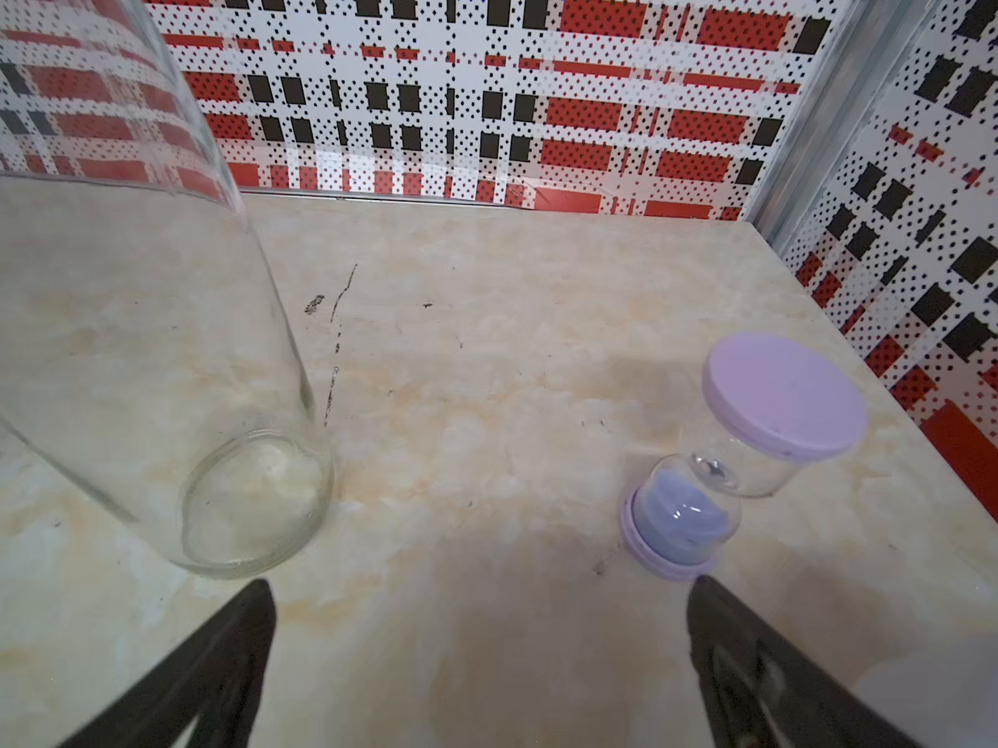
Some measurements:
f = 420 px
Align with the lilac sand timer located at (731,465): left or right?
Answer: Right.
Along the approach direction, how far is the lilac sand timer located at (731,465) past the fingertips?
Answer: 1.9 inches.
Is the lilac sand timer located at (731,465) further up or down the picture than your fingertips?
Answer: Up.
